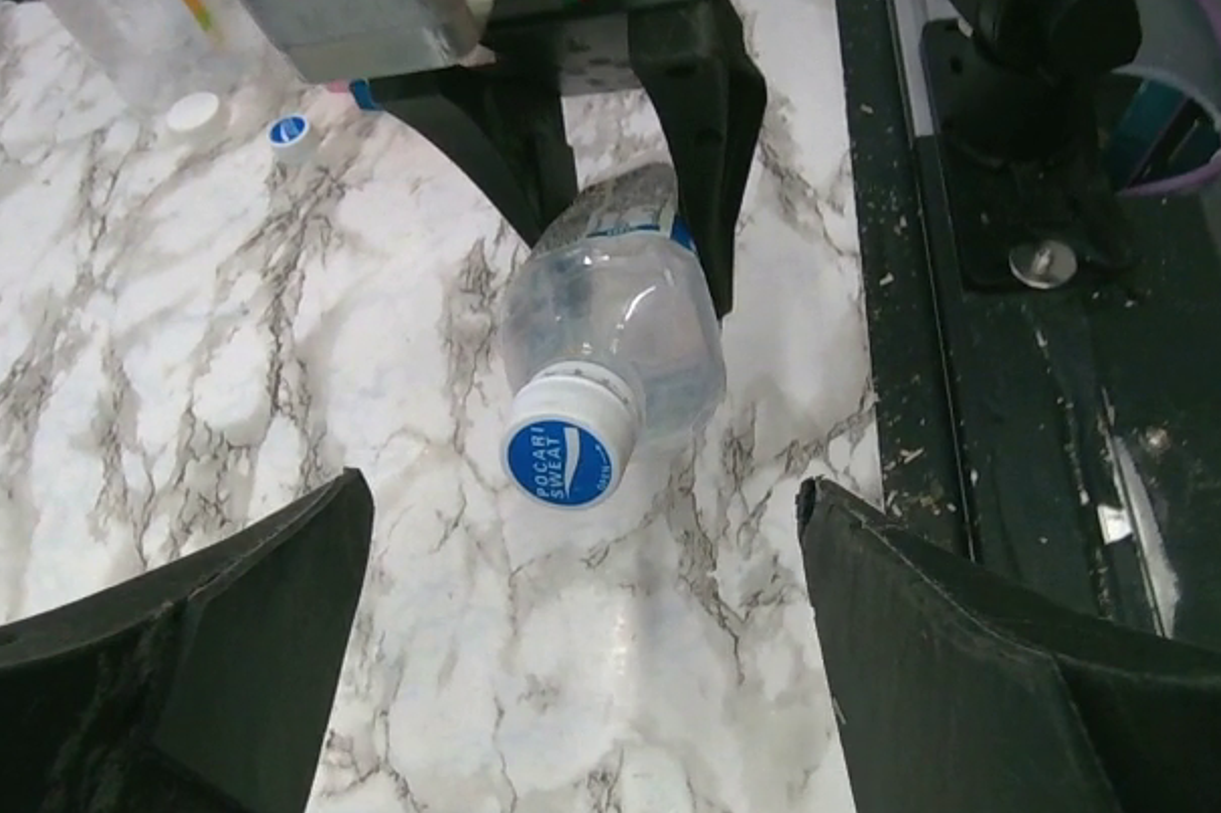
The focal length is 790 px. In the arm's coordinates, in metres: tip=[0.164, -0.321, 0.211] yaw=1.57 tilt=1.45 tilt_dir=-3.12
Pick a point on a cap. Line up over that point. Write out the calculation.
Cap: at (568, 454)
Where the gripper would land: (692, 714)
Offset right in the image: about -0.010 m
Offset up in the image: about 0.024 m
Image right, in the arm's axes = (cos(yaw), sin(yaw)) = (cos(1.57), sin(1.57)) = (0.001, 1.000)
Image up, in the arm's axes = (-sin(yaw), cos(yaw)) = (-1.000, 0.001)
Move = offset right * image right + offset up * image up = -0.010 * (0.001, 1.000) + 0.024 * (-1.000, 0.001) = (-0.024, -0.010) m
Goal = tip + move = (0.164, -0.321) + (-0.024, -0.010) = (0.140, -0.331) m
Length of the move = sqrt((-0.024)^2 + (-0.010)^2) = 0.026 m
Lined up to begin with (within 0.02 m)? 0.026 >= 0.02, so no
